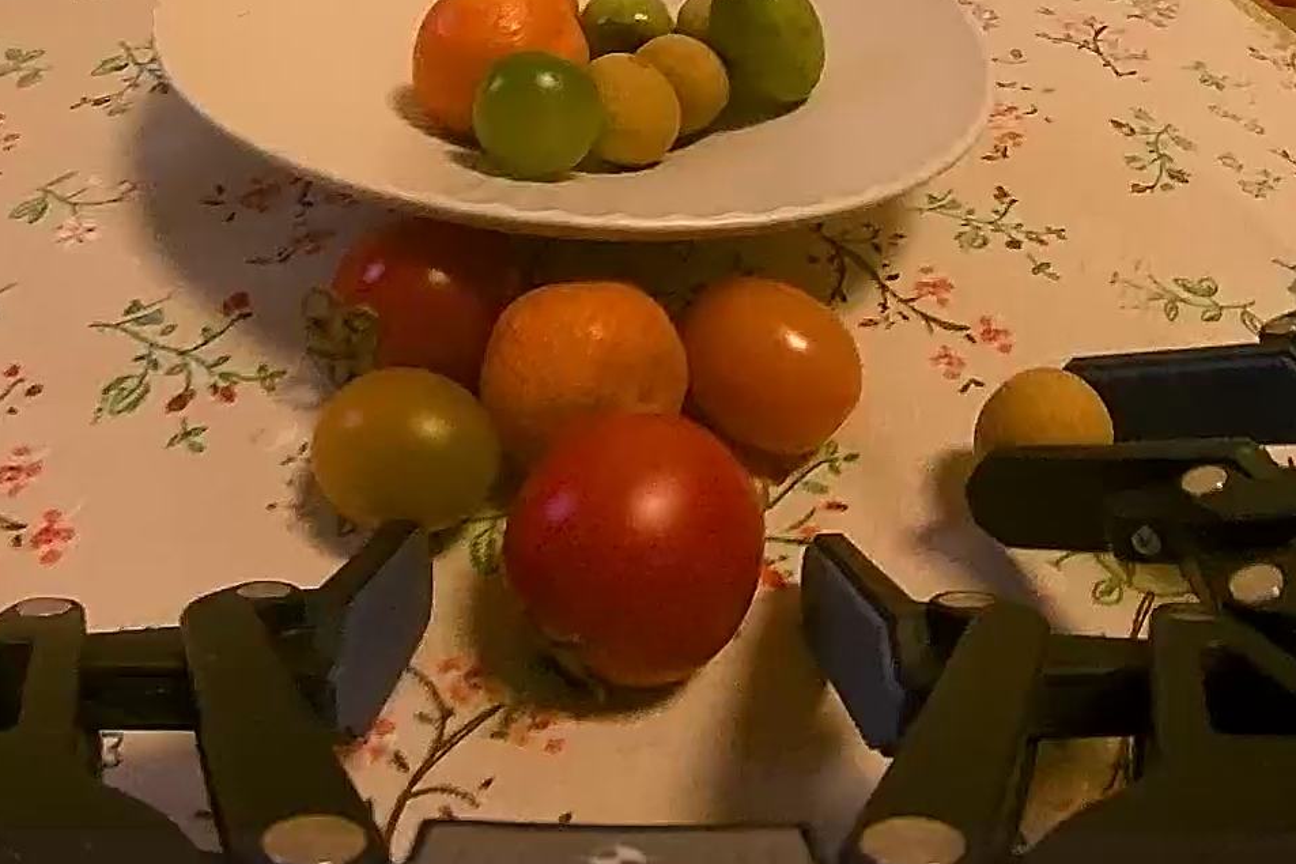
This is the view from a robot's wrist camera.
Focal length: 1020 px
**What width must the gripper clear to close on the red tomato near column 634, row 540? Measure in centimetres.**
Probably around 3.8 centimetres.

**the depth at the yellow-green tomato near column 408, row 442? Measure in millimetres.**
Maybe 156 millimetres.

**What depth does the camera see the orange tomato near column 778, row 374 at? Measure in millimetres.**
It's about 175 millimetres away.

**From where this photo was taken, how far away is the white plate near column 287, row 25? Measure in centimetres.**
I'd say 24.7 centimetres.

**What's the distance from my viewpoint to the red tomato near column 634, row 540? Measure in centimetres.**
I'd estimate 13.7 centimetres.

